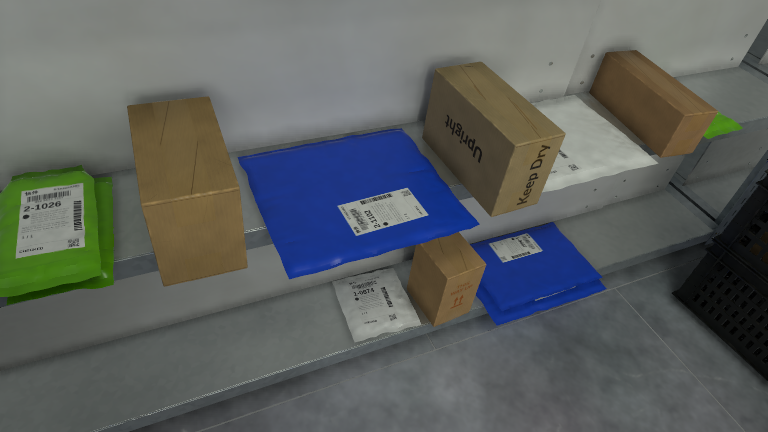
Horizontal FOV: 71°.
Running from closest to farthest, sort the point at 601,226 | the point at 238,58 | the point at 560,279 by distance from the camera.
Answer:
the point at 238,58 < the point at 560,279 < the point at 601,226

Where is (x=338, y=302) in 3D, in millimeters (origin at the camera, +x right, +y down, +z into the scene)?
(-116, 220, 1367)

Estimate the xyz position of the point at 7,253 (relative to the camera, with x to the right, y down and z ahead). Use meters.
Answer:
(-0.522, 0.052, 0.744)

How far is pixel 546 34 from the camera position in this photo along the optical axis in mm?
1148

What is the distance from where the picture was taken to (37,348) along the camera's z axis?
1.143 meters

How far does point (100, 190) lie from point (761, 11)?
5.365ft

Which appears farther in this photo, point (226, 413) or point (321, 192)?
point (226, 413)

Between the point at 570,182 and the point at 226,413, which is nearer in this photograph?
the point at 570,182

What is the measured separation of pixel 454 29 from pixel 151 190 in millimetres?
649

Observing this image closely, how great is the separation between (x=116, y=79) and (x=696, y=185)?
1.863 meters

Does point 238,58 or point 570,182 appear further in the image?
point 570,182

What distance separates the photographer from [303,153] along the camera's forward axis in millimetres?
1023

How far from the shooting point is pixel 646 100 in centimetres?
117.4

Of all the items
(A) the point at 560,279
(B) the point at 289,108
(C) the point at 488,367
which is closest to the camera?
(B) the point at 289,108

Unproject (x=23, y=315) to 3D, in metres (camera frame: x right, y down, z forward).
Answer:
(-0.717, 0.198, 1.068)

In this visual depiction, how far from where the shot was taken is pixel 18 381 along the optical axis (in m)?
1.130

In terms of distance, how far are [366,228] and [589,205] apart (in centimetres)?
106.1

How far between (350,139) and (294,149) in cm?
11.6

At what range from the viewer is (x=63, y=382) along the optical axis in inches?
44.85

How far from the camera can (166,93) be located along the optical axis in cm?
88.7

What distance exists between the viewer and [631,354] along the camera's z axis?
142.1 centimetres

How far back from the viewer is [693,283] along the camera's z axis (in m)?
1.513

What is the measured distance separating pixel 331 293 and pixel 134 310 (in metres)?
0.461
